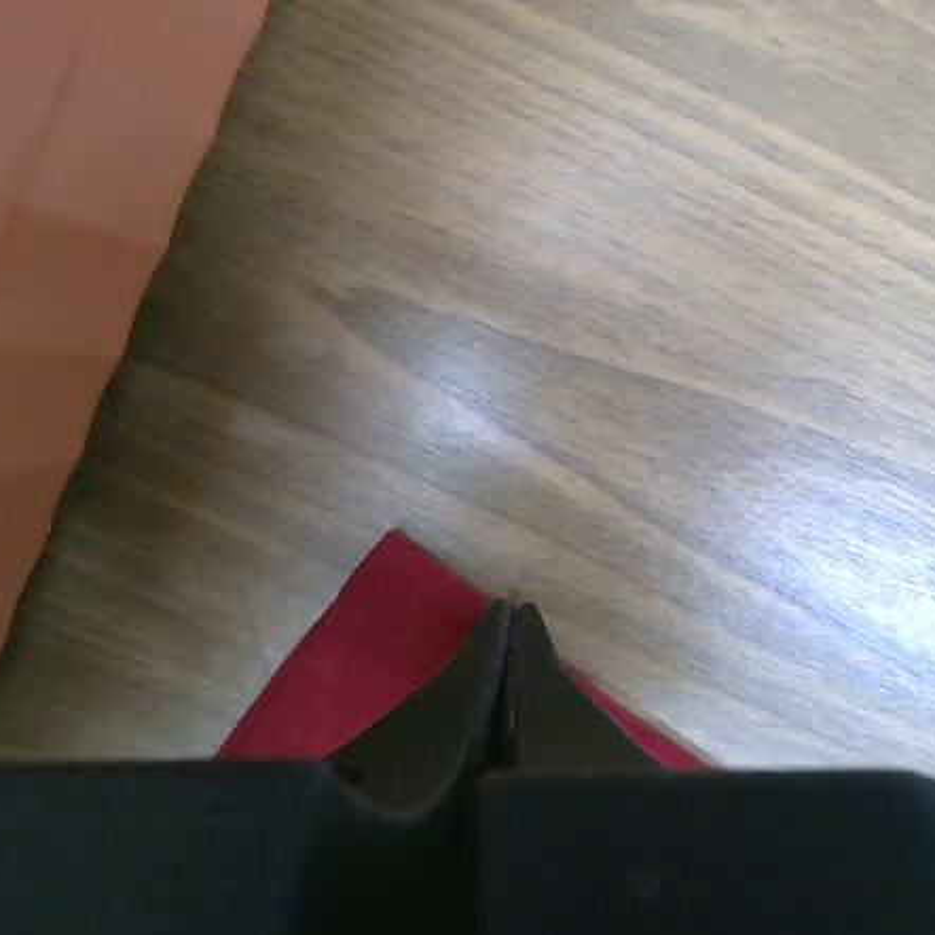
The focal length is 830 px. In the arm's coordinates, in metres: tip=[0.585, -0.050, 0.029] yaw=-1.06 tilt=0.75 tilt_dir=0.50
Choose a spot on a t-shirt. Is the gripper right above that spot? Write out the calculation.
T-shirt: at (362, 667)
Going straight down, the gripper lands at: (512, 616)
Gap right in the picture ≈ -0.028 m
Gap up in the picture ≈ -0.009 m
Picture right, in the arm's axes = (cos(yaw), sin(yaw)) = (cos(-1.06), sin(-1.06)) = (0.489, -0.872)
Picture up, in the arm's axes = (-sin(yaw), cos(yaw)) = (0.872, 0.489)
Move = gap right × picture right + gap up × picture up = -0.028 × (0.489, -0.872) + (-0.009) × (0.872, 0.489) = (-0.022, 0.020) m
Goal = tip + move = (0.585, -0.050) + (-0.022, 0.020) = (0.563, -0.030) m
Length of the move = √((-0.022)² + 0.020²) = 0.030 m
Lined up (within 0.02 m)? 0.030 ≥ 0.02, so no
